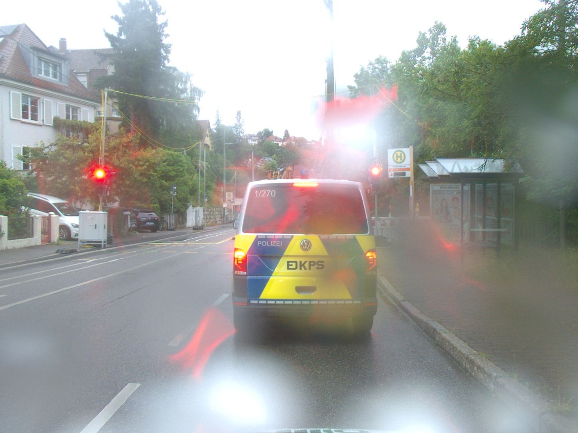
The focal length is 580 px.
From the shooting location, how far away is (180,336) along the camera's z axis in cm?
730

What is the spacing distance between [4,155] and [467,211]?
26.9m

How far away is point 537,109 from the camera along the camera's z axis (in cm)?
1382

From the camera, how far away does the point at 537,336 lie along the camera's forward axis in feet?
21.7

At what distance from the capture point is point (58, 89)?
124 feet

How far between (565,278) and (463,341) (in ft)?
18.5

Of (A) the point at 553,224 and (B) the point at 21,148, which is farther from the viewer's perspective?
(B) the point at 21,148

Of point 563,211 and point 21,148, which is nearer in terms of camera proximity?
point 563,211

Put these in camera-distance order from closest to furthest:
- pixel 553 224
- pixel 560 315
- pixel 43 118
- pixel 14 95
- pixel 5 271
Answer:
pixel 560 315 < pixel 5 271 < pixel 553 224 < pixel 14 95 < pixel 43 118

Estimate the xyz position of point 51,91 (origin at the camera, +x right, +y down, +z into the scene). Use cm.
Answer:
(-1501, -756, 3697)

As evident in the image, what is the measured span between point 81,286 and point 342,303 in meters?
6.81

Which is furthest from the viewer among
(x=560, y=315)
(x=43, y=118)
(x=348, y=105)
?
(x=348, y=105)

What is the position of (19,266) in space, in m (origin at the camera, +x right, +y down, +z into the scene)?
(-7.18, 1.26, 15.59)

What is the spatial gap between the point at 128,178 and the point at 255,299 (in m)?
22.8

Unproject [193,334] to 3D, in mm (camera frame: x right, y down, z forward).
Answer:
(-1166, 1378, 7157)

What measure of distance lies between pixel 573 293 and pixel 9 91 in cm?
3297

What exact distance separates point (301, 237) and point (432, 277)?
22.0 feet

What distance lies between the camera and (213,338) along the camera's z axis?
698 cm

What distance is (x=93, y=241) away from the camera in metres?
22.6

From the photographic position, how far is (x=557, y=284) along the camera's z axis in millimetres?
10838

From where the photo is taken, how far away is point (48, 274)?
14.0 m

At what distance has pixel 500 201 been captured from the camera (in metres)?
18.9

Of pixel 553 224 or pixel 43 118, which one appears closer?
pixel 553 224
